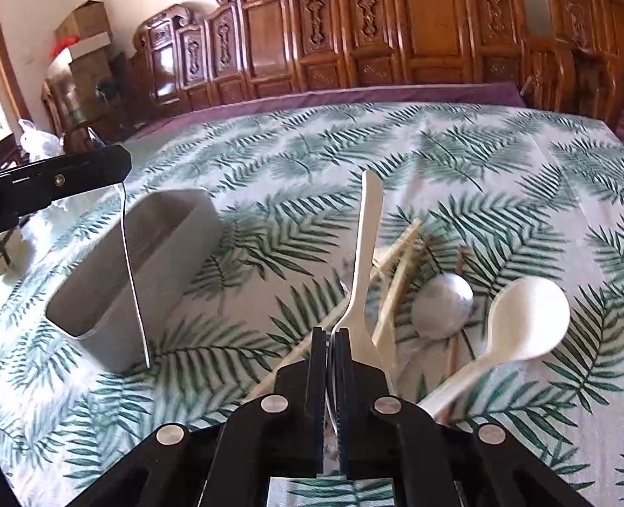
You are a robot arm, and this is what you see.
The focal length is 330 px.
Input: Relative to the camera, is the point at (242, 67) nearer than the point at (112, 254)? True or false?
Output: False.
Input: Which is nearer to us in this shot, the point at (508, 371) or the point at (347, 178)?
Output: point at (508, 371)
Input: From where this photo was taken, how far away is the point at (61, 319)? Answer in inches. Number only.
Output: 10.7
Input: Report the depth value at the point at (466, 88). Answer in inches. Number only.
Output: 36.8
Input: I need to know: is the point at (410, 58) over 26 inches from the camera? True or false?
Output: True.
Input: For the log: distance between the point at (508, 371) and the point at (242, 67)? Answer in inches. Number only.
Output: 62.1
